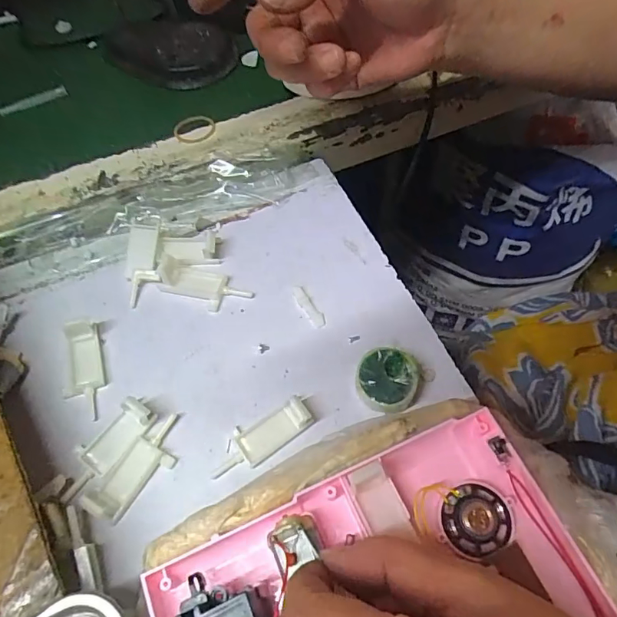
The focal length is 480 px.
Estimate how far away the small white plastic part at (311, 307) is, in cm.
29.4
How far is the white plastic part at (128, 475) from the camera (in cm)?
24.9
